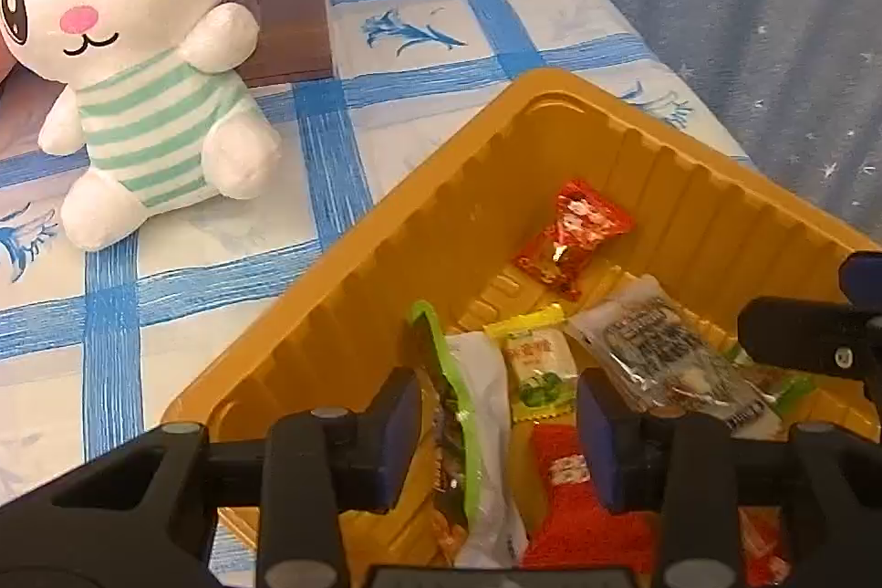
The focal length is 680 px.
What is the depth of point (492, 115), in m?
0.266
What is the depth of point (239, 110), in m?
0.273
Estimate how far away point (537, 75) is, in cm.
28.1
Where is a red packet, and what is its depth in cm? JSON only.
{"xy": [575, 508], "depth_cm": 20.9}
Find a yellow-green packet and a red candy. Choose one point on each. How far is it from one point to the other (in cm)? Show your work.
Yellow-green packet: pixel (538, 371), depth ~ 25.4 cm
Red candy: pixel (575, 234), depth ~ 28.0 cm
Offset across the image ~ 5.4 cm
Depth offset = 28.0 - 25.4 = 2.6 cm
Total distance = sqrt(offset across the image**2 + depth offset**2) = sqrt(5.4**2 + 2.6**2) = 6.0 cm
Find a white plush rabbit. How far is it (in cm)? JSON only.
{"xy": [137, 5], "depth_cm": 23.0}
